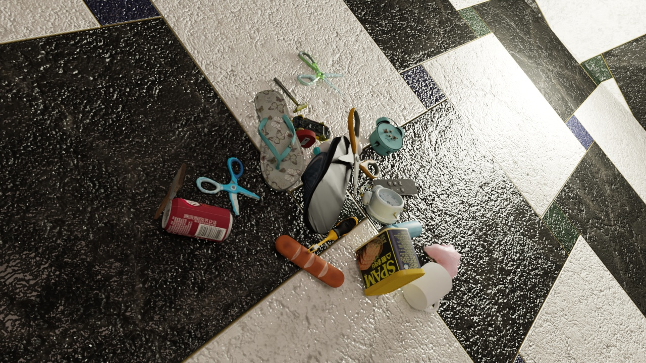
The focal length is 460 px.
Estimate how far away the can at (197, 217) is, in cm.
84.0
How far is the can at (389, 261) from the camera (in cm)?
98.9
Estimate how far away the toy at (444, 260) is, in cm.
115.1
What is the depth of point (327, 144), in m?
1.110
